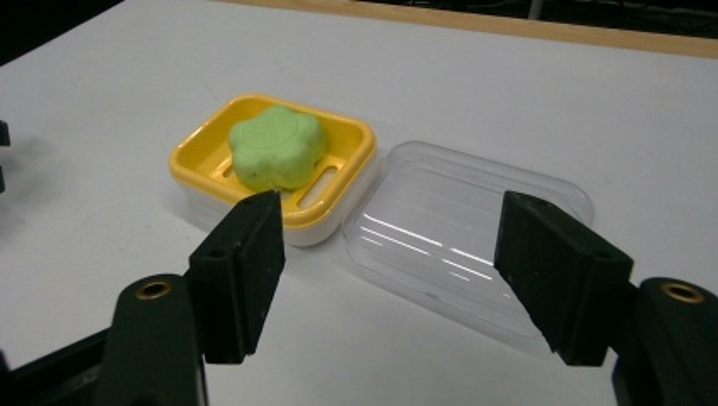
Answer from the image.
### A crop window is centered on the lid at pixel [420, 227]. To re-center it on the green flower-shaped soap, which way should it slide, left or right?
A: right
B: left
B

### From the camera, which is not to the right of the other, the lid or the green flower-shaped soap?
A: the lid
B: the green flower-shaped soap
B

### Using the usual image convention with the origin at the top-left corner, which has a smaller row index: the green flower-shaped soap or the lid?
A: the lid
B: the green flower-shaped soap
B

